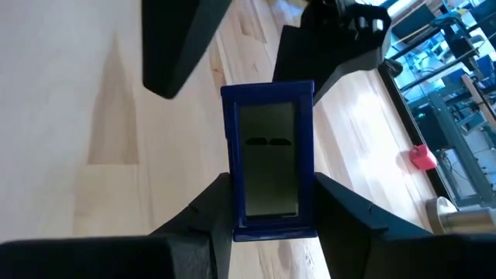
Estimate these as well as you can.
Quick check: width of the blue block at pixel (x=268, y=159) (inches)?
About 1.3 inches
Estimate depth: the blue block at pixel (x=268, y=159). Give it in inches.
About 3.9 inches
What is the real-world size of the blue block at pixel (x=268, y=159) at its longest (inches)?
About 2.4 inches
